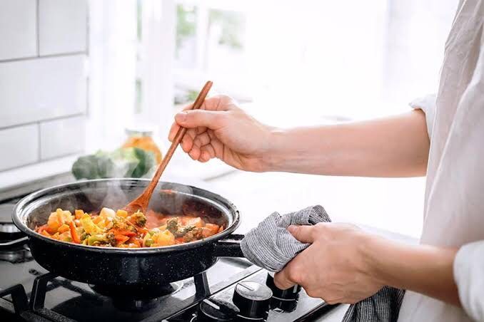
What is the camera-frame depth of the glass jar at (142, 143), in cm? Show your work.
Edge pixels: (126, 138), (162, 156)
Physical size across the view ≈ 9.3 cm
Size in the image = √((162 - 126)² + (156 - 138)²) = 40 px
Focal length ≈ 670 px
Depth = focal length · physical size / size in the image = 670 · 9.3 / 40 = 155.8 cm
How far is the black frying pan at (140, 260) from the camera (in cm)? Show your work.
Edge pixels: (14, 223), (240, 223)
Physical size across the view ≈ 32.1 cm
Size in the image = 240 - 14 = 226 px
Depth = focal length · physical size / size in the image = 670 · 32.1 / 226 = 95.2 cm
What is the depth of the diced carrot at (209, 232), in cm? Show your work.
Edge pixels: (201, 232), (217, 231)
Physical size across the view ≈ 2.6 cm
Size in the image = √((217 - 201)² + (232 - 231)²) = 16 px
Depth = focal length · physical size / size in the image = 670 · 2.6 / 16 = 108.9 cm
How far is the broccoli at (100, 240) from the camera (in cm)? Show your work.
Edge pixels: (86, 242), (115, 242)
Physical size across the view ≈ 4.4 cm
Size in the image = 115 - 86 = 29 px
Depth = focal length · physical size / size in the image = 670 · 4.4 / 29 = 101.7 cm
